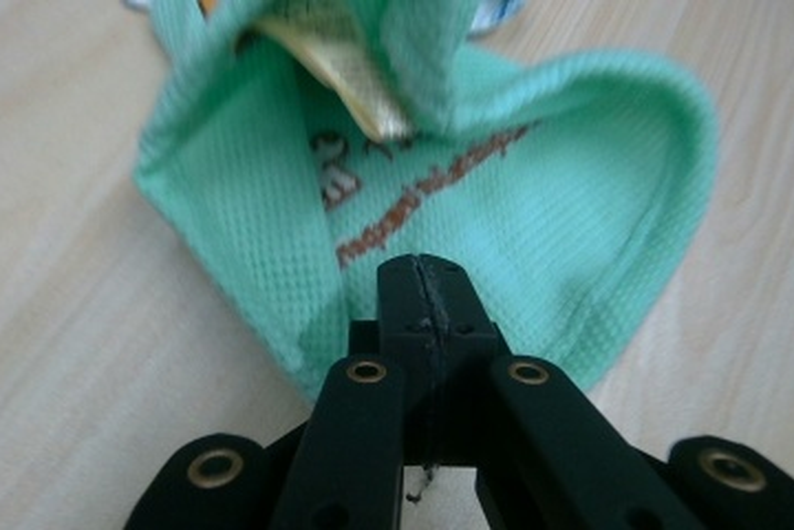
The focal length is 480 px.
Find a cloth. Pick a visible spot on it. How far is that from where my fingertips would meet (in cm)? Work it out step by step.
Where the fingertips would meet: pixel (415, 297), depth ≈ 11.4 cm
Cloth: pixel (545, 184), depth ≈ 11.9 cm
Forward = object depth - fingertip depth = 11.9 - 11.4 = 0.5 cm
Right of the fingertips ≈ 3.3 cm
Down from the fingertips ≈ -2.8 cm
Total distance = sqrt(forward^2 + right^2 + down^2) = sqrt(0.5^2 + 3.3^2 + (-2.8)^2) = 4.4 cm
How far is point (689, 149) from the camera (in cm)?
12.2
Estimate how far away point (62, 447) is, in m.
0.102
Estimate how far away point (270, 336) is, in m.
0.091
